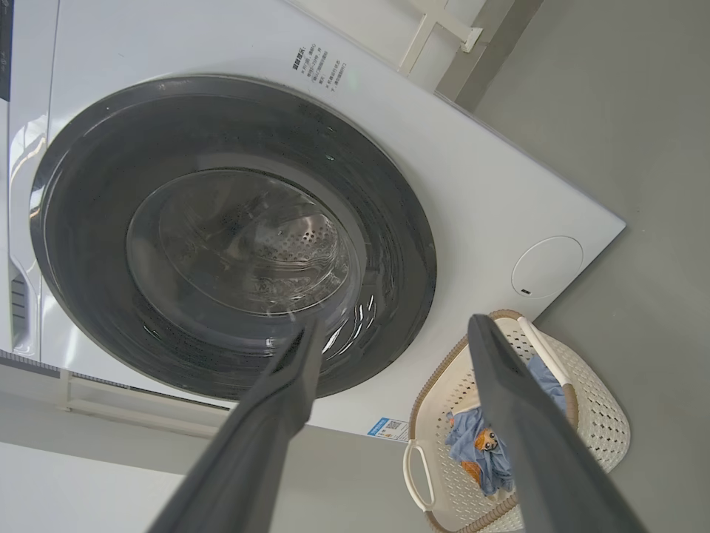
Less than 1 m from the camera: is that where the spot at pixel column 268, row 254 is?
Yes.

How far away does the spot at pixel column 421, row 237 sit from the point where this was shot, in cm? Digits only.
42.1

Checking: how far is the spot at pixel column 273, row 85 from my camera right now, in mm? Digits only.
347

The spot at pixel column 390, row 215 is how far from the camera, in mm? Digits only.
407

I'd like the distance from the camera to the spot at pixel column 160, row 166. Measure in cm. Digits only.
39.2

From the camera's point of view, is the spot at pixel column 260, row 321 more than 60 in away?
No.

